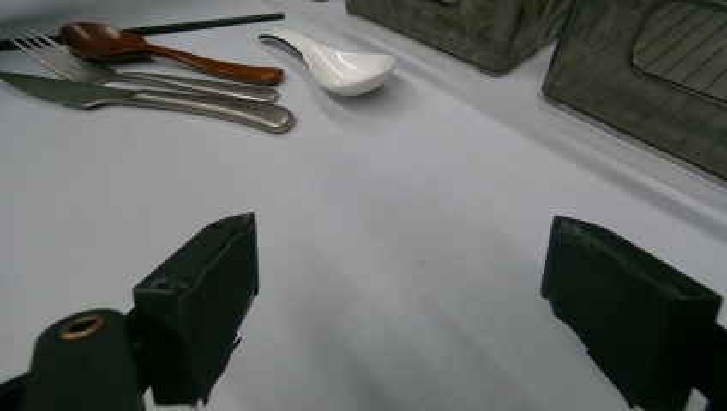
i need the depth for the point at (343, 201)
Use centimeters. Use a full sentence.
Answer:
The point at (343, 201) sits 16.9 cm from the camera.
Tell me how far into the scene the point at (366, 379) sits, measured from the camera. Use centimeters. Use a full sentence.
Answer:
The point at (366, 379) sits 12.0 cm from the camera.
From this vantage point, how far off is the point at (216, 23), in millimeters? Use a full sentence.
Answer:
Relative to the camera, the point at (216, 23) sits at a depth of 302 mm.
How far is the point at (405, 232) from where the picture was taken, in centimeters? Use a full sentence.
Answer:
The point at (405, 232) appears at a camera distance of 15.5 cm.
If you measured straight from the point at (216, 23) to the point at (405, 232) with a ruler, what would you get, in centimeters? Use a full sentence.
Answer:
The distance separating the point at (216, 23) and the point at (405, 232) is roughly 25.6 cm.
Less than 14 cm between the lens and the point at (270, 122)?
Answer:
No.
